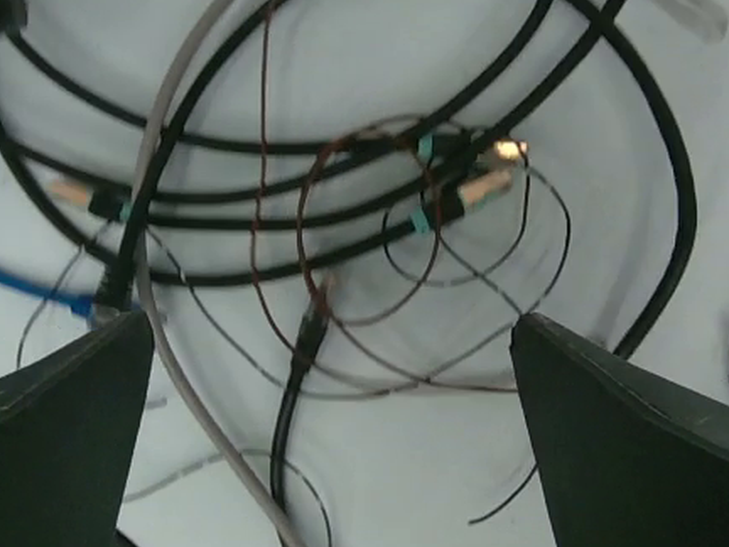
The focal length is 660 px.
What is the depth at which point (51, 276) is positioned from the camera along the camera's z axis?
0.982ft

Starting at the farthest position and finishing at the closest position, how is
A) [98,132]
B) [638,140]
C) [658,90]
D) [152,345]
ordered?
[98,132] > [638,140] > [658,90] > [152,345]

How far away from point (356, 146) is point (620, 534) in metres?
0.199

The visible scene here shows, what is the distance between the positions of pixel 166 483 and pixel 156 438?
0.021 metres

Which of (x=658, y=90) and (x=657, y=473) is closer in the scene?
(x=657, y=473)

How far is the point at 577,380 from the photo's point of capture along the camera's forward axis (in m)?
0.112

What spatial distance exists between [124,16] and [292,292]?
148 mm

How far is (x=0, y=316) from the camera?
30.4 cm

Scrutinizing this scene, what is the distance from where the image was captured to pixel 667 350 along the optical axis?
0.268m

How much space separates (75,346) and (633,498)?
9.4cm

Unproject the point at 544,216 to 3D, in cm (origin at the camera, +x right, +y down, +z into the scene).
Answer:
(7.3, -2.3, 27.2)

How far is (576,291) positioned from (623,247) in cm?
2.6

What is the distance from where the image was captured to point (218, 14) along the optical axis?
0.858 feet

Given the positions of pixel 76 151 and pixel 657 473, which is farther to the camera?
pixel 76 151

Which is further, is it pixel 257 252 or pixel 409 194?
pixel 257 252

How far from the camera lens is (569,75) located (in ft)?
0.880

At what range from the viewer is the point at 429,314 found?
27.9 centimetres

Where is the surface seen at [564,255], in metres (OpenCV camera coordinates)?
(0.080, -0.007, 0.269)

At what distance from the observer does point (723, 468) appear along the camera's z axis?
71 millimetres

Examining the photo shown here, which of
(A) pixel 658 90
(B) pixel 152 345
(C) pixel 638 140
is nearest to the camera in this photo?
(B) pixel 152 345

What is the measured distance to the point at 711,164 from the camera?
26.4cm

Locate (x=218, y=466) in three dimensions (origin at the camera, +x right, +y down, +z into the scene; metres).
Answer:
(-0.065, 0.085, 0.292)

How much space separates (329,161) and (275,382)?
96mm
